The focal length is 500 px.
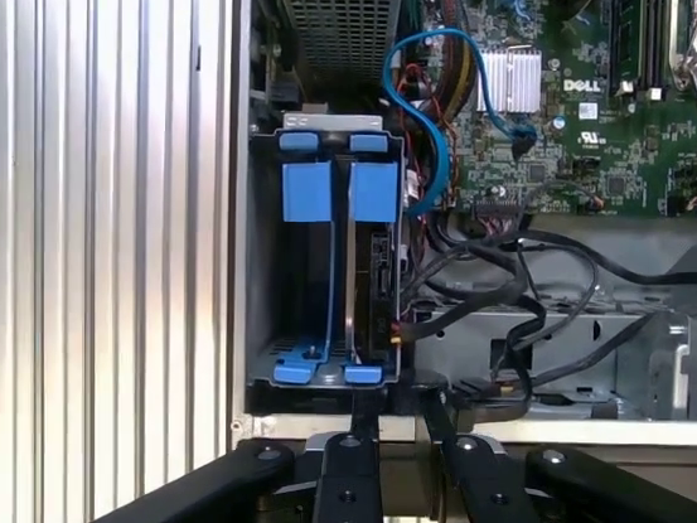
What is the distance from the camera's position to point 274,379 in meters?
0.23

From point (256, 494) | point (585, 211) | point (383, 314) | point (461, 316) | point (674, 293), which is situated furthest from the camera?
point (585, 211)

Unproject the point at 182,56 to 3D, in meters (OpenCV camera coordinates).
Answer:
(-0.125, -0.154, 0.373)

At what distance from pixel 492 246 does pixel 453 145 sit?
7.7 centimetres

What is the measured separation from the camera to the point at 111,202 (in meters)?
0.38

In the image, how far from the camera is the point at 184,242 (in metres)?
0.38

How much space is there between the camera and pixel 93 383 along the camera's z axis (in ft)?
1.24

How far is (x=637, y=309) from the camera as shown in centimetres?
31.3

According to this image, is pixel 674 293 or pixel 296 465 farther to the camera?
pixel 674 293

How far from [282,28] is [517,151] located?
192 millimetres

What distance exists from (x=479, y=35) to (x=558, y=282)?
0.19 m

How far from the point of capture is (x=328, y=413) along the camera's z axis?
214 millimetres

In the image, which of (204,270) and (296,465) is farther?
(204,270)

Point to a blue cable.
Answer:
[414,114]

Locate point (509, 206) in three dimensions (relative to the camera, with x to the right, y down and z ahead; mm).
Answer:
(115, -40, 355)

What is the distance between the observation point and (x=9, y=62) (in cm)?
37.1

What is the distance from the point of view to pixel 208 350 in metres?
0.38

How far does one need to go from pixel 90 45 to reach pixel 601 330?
0.40 m

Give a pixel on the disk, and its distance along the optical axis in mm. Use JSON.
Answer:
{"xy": [377, 265], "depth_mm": 230}
